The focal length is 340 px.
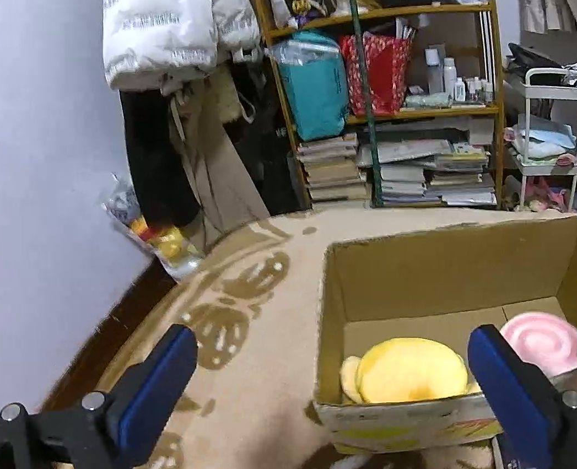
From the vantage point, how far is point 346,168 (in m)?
1.058

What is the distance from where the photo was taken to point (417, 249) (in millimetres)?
263

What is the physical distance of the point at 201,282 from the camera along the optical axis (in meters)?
0.489

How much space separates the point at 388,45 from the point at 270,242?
2.236ft

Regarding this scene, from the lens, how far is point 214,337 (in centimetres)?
38.7

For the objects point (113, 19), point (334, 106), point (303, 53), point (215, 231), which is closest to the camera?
point (113, 19)

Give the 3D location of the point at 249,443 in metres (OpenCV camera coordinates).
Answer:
(-0.039, 0.183, 0.258)

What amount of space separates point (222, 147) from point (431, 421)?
99.2cm

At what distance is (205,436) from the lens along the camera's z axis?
27.5cm

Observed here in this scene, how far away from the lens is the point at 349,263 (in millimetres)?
280

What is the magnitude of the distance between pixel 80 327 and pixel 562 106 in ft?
5.920

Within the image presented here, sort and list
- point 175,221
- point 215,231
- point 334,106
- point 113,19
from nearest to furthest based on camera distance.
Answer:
1. point 113,19
2. point 334,106
3. point 175,221
4. point 215,231

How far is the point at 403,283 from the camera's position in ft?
0.945

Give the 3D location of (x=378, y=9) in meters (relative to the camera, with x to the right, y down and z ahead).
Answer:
(0.242, -0.664, 0.815)

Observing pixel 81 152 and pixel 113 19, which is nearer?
pixel 113 19

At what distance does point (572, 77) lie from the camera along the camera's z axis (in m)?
0.572

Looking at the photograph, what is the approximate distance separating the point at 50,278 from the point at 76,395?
1.278 ft

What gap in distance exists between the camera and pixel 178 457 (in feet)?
0.855

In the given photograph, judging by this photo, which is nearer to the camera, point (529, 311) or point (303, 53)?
point (529, 311)

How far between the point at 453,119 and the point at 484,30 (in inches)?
13.54

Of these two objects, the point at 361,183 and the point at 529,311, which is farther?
the point at 361,183

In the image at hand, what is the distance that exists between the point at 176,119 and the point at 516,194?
3.623 ft

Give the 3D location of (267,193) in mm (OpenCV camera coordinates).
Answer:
(-74, -141, 1182)
